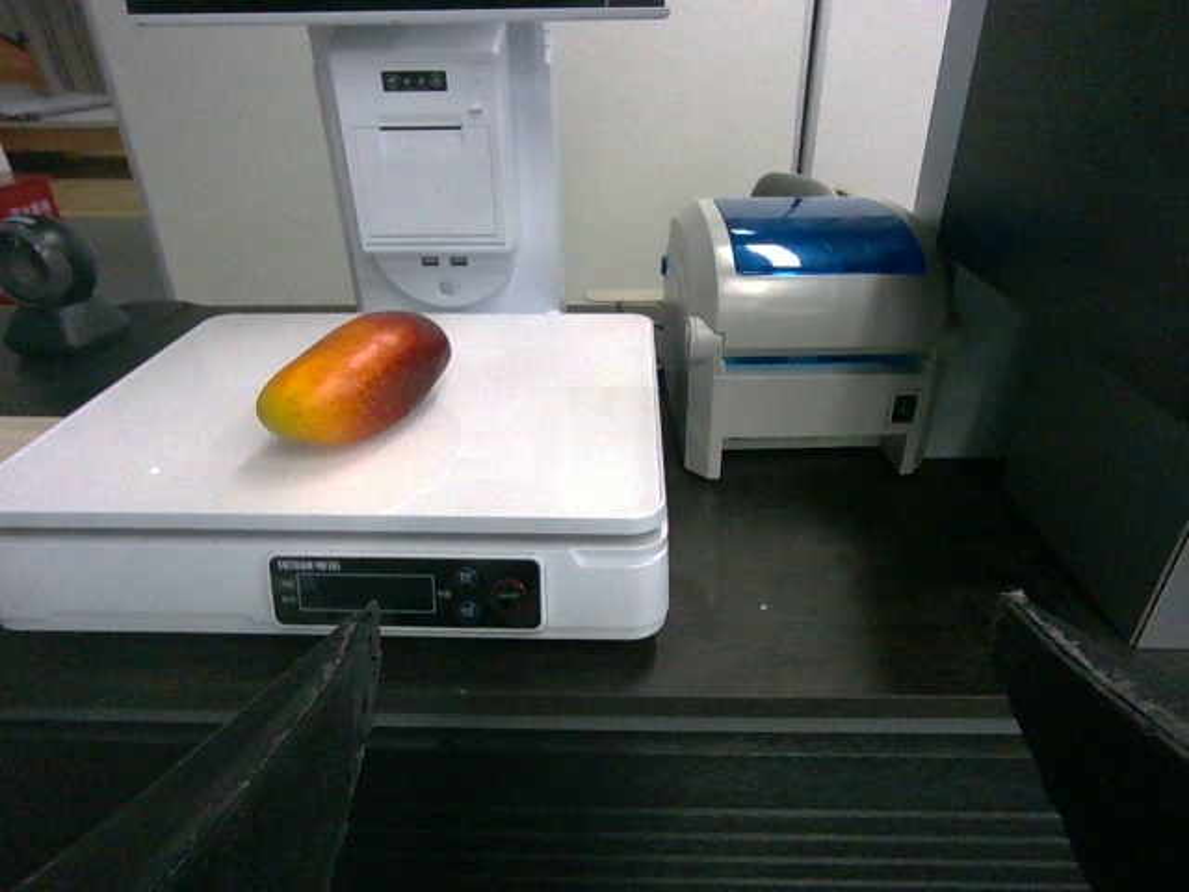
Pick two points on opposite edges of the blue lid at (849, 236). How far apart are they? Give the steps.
Actual size ≈ 11.8 cm
Endpoints: (731, 236), (913, 236)
Size in pixels = 913 - 731 = 182 px
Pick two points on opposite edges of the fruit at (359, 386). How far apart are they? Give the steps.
Actual size ≈ 5.7 cm
Endpoints: (324, 339), (390, 426)
Size in pixels = √((390 - 324)² + (426 - 339)²) = 109 px
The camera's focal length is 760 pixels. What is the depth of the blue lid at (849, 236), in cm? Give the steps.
Depth = focal length · actual size / size in pixels = 760 · 11.8 / 182 = 49.3 cm
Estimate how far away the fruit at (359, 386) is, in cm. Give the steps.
Depth = focal length · actual size / size in pixels = 760 · 5.7 / 109 = 39.7 cm
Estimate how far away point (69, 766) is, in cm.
38.3
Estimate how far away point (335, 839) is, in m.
0.09
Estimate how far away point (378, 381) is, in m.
0.39
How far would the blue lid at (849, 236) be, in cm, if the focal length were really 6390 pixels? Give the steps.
Depth = focal length · actual size / size in pixels = 6390 · 11.8 / 182 = 414.3 cm
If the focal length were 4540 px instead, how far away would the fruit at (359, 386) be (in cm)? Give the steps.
Depth = focal length · actual size / size in pixels = 4540 · 5.7 / 109 = 237.4 cm
